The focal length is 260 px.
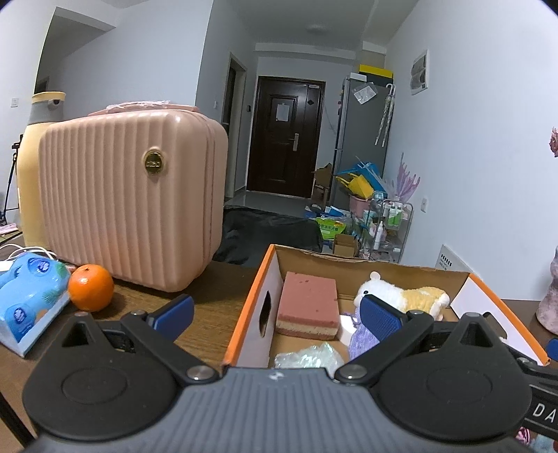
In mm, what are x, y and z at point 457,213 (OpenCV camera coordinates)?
(931, -100, 1116)

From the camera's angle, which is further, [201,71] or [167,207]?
[201,71]

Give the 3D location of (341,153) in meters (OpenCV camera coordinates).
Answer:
(0.684, -0.854, 2.653)

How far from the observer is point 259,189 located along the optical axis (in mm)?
4750

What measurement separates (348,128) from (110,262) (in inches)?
106.98

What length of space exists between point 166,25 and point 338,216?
9.333 ft

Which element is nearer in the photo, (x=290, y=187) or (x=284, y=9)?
(x=284, y=9)

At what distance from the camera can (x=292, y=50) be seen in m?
3.567

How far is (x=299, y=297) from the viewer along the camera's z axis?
30.9 centimetres

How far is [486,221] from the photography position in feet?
2.800

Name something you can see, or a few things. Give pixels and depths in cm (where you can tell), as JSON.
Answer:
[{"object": "orange-rimmed cardboard box", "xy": [251, 303], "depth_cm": 22.3}, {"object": "purple knitted pouch", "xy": [361, 340], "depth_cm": 25.1}, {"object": "blue tissue pack", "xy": [28, 296]}, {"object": "pink sponge", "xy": [309, 303], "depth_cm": 30.0}, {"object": "pink ribbed suitcase", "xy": [129, 216], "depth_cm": 28.1}]

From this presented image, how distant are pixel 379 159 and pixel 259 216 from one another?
2028mm

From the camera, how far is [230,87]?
130.37 inches

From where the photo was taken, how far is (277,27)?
2931 mm

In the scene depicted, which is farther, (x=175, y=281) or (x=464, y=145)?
(x=464, y=145)

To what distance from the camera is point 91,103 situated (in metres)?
2.310

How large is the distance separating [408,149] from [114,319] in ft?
7.394

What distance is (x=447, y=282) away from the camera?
34.4 cm
